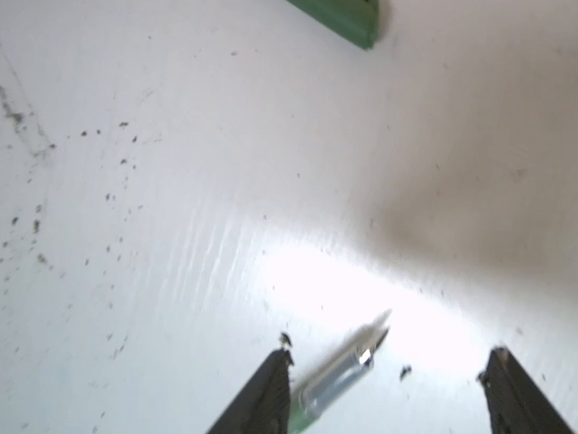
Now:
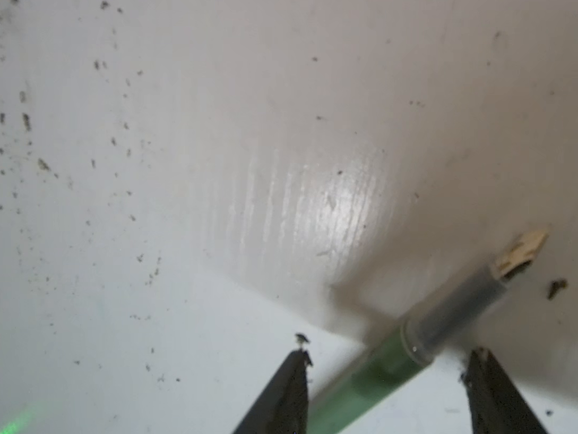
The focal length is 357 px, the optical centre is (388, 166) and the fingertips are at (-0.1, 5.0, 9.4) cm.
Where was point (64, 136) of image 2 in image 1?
[66, 240]
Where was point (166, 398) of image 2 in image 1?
out of view
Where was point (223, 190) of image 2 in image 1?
[189, 290]
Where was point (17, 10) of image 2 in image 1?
[52, 152]
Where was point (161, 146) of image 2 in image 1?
[146, 256]
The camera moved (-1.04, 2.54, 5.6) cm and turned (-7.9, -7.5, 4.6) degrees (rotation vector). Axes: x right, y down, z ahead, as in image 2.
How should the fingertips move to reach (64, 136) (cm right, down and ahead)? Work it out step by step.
In image 1: (66, 240)
Lens distortion: small
With the camera's turn undone = (66, 240) rotated by (7.9, 7.5, -4.6) degrees = (152, 206)
Disparity in x = 152 - 64 = 88 px
Pixels from centre = 152 - 388 = -236 px
Depth = (focal length · move right - pixels from centre · move ahead) / disparity = (357 · (-1.04) - (-236) · 5.6) / 88 = (-371.28 - (-1321.6)) / 88 = 950.32 / 88 = 10.8 cm
Right of the camera = (x - centre x) · depth / focal length = (64 - 388) · 10.8 / 357 = -9.8 cm
Down from the camera = (y - centre y) · depth / focal length = (136 - 166) · 10.8 / 357 = -0.9 cm
Offset = (right, down, depth) - fingertips = (-9.8, -0.9, 10.8) - (-0.1, 5.0, 9.4) = (-9.7, -5.9, 1.4) cm
Is that point where the fingertips would close? no
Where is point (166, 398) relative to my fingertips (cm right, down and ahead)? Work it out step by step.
In image 1: out of view, so can't triangulate
Estimated depth ≈ 13.6 cm
Right of the camera ≈ -8.5 cm
Down from the camera ≈ 8.3 cm
Offset = (right, down, depth) - fingertips = (-8.5, 8.3, 13.6) - (-0.1, 5.0, 9.4) = (-8.4, 3.3, 4.2) cm
Is that point where the fingertips would close? no
